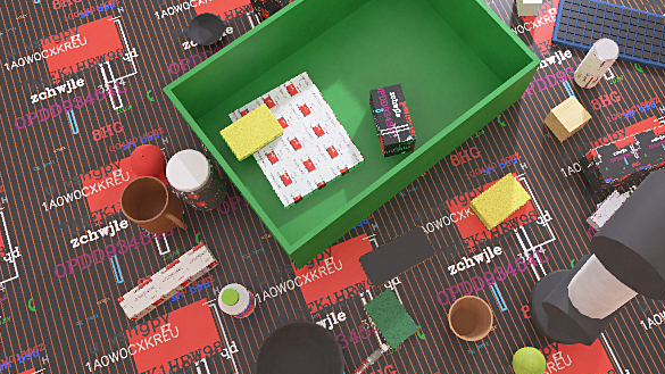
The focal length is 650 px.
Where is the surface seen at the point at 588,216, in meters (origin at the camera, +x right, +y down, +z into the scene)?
(0.524, 0.061, 1.302)

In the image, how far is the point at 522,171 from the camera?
1335mm

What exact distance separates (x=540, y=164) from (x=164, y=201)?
30.75 inches

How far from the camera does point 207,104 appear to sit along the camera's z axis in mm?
1371

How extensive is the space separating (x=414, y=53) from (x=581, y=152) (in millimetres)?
418

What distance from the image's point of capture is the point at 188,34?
56.54 inches

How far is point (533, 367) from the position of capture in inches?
46.23

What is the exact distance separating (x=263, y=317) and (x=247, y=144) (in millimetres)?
342

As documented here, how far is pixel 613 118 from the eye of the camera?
135.7 centimetres

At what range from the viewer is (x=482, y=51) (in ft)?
4.51

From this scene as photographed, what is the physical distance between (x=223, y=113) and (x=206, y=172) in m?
0.23

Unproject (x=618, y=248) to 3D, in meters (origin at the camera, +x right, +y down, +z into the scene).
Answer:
(0.331, 0.071, 0.733)

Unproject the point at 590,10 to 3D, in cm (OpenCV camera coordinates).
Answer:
(57.8, -39.5, 141.2)

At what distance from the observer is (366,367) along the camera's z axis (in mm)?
1232

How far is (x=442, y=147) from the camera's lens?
49.51 inches

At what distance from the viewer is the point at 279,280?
4.262 feet
